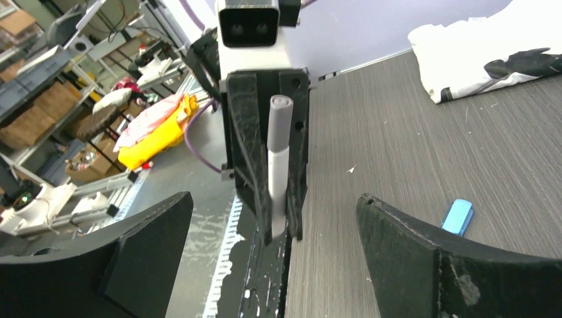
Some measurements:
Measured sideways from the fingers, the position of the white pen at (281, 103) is 0.2in right.
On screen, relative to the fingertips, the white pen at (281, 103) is higher.
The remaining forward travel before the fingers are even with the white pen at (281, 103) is 1.5in.
